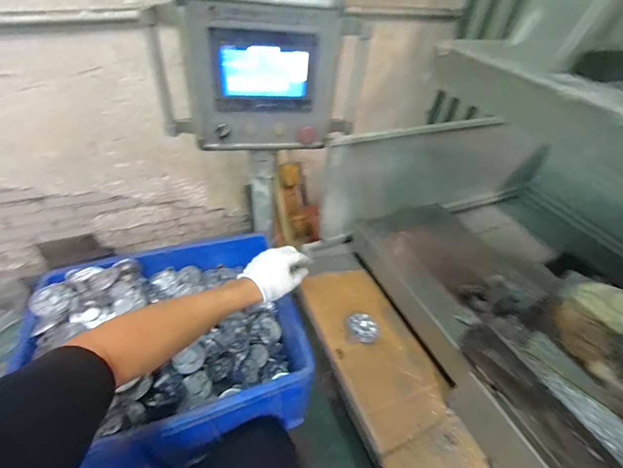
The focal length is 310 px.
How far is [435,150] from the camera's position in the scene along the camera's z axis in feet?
2.622

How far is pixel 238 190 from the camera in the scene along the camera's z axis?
163.8 cm

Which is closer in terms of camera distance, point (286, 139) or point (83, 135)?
point (286, 139)

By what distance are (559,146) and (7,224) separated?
205.5 cm

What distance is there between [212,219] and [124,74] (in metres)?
0.788

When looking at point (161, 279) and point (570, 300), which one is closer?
point (570, 300)

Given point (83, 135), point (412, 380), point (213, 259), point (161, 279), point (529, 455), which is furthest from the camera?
point (83, 135)

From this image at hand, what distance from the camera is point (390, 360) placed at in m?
0.578

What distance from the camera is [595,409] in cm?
34.9

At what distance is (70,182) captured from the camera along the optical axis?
50.87 inches

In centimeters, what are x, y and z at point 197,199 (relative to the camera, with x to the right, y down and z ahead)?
(-58.1, -17.8, 160.2)

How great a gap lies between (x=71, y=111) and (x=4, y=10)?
313mm

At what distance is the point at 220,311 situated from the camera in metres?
0.471

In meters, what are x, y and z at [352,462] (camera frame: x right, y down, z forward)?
(0.135, 0.755, 1.041)

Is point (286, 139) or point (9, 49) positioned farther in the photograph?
point (9, 49)

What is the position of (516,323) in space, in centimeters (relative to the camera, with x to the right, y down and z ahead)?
(26.8, 11.8, 41.1)

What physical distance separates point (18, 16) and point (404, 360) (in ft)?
4.505

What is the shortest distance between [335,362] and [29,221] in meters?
1.496

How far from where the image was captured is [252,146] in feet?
2.313

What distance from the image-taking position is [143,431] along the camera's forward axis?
515 mm

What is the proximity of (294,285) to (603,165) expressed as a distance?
967mm

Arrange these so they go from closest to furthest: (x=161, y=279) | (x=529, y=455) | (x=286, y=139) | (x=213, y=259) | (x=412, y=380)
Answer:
(x=529, y=455), (x=412, y=380), (x=286, y=139), (x=161, y=279), (x=213, y=259)

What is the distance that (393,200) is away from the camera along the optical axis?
0.892 metres
